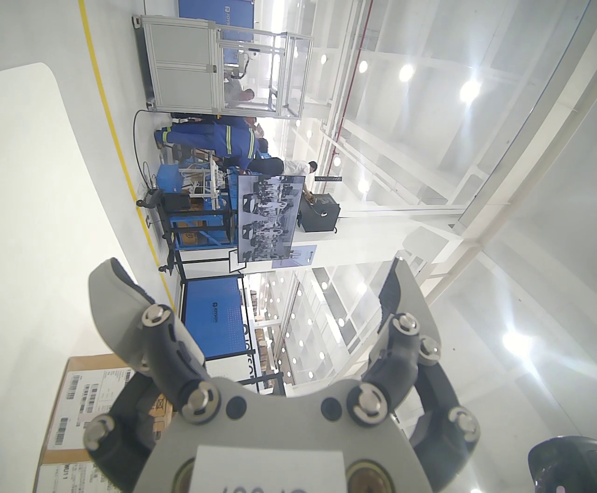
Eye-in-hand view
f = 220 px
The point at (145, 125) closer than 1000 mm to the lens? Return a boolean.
False
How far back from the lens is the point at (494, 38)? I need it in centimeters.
375.4
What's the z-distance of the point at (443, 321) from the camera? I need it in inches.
274.9
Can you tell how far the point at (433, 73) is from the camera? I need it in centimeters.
471.4
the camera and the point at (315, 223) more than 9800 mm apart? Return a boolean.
False
